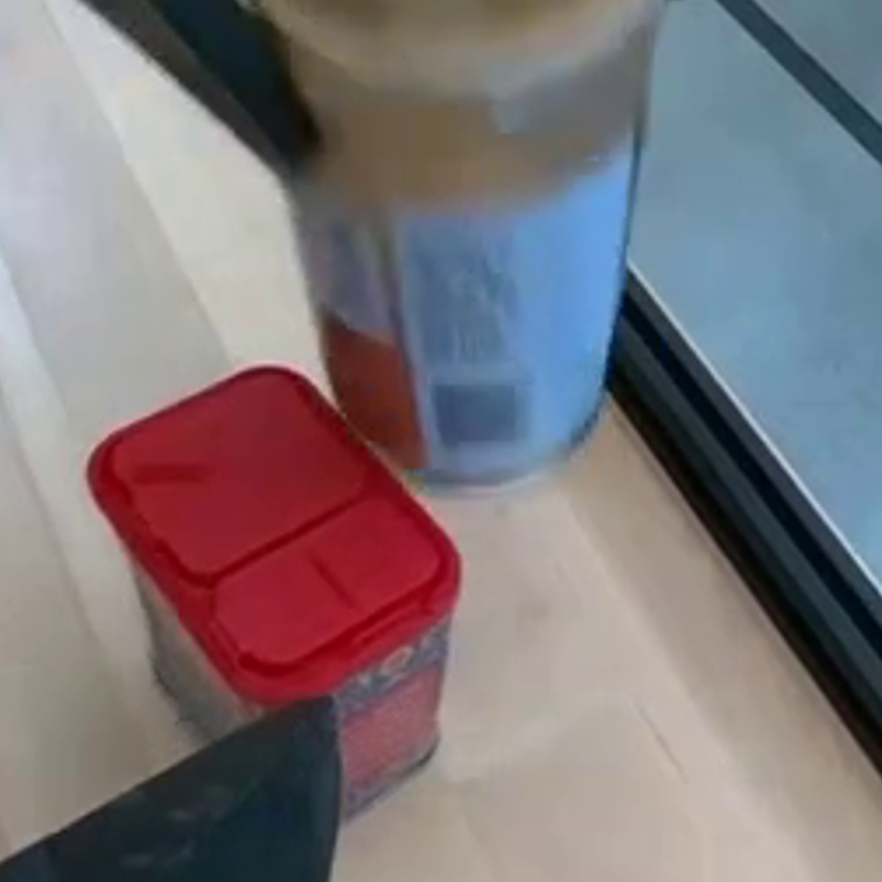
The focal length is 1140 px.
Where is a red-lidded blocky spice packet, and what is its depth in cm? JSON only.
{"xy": [274, 610], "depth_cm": 19.8}
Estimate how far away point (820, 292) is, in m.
1.773
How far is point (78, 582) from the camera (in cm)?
28.7
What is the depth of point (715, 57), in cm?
209.7
